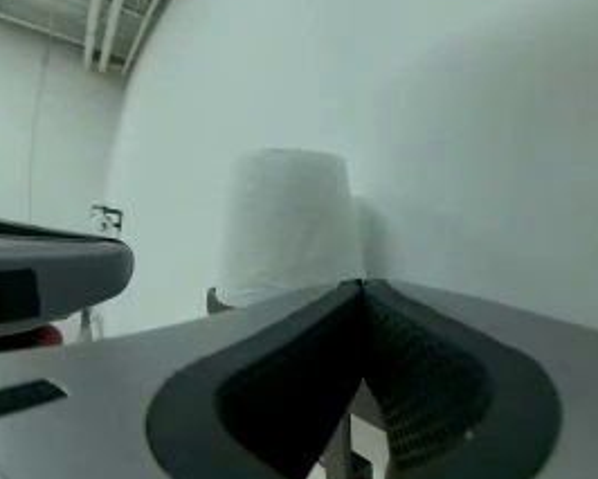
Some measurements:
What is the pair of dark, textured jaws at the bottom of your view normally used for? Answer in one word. Gripping
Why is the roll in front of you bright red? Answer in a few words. It isn't red; it's white.
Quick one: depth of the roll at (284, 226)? Estimated at 0.216 m.
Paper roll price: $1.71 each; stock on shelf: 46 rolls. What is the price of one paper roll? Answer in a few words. $1.71 each
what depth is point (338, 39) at It's about 0.320 m away.
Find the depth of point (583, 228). Around 0.144 m.
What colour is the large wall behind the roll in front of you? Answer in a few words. Pale, slightly greenish white
